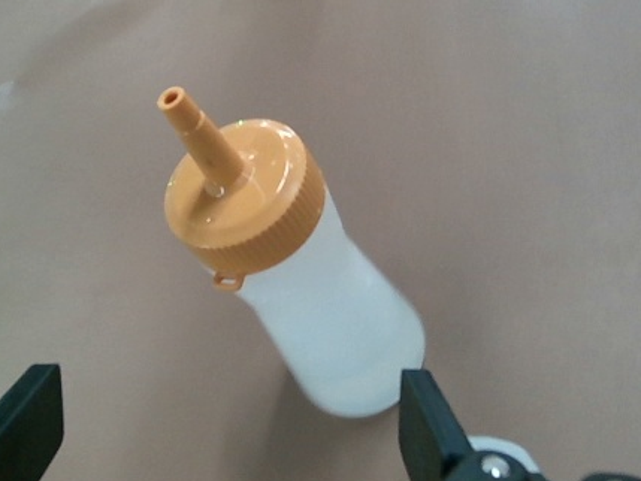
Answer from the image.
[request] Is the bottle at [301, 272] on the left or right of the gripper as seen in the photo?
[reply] right
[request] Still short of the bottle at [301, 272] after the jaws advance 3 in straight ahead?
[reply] nope
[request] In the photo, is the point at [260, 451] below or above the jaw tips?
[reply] below
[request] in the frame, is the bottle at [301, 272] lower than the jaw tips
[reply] nope
